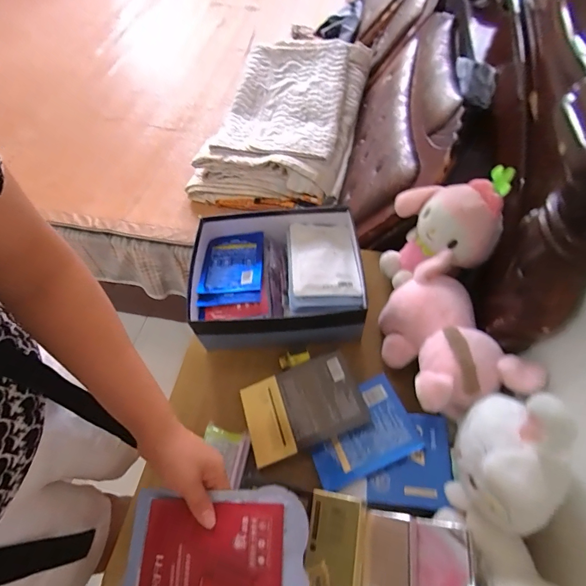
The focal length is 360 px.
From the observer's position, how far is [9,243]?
305 mm

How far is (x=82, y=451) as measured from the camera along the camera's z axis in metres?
0.456

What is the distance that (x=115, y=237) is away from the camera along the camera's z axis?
962 mm

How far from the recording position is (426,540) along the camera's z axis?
0.415m

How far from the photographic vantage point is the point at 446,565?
1.298ft

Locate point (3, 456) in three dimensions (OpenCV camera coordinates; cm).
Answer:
(-25.8, 14.6, 31.7)

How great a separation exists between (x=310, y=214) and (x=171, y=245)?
436 mm

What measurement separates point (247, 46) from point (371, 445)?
1.685 meters

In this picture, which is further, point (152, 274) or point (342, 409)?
point (152, 274)

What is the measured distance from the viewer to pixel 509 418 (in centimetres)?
38.9

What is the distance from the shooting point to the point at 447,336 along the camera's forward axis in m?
0.494

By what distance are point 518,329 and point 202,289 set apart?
0.488 m

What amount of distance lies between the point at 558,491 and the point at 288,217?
55.3cm

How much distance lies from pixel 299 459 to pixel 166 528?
21.4cm

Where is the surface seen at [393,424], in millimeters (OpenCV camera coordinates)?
(144, 188, 510)

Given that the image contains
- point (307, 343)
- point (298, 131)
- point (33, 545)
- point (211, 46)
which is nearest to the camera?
point (33, 545)

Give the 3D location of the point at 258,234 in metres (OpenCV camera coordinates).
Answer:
(-0.068, -0.115, 0.707)

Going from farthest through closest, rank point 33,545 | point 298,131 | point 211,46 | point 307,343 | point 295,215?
1. point 211,46
2. point 298,131
3. point 295,215
4. point 307,343
5. point 33,545

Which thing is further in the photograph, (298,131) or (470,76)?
(298,131)

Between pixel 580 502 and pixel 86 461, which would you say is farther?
pixel 86 461

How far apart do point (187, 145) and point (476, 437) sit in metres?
1.176

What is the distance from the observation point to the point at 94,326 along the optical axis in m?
0.354

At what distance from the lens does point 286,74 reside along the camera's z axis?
108.6 centimetres
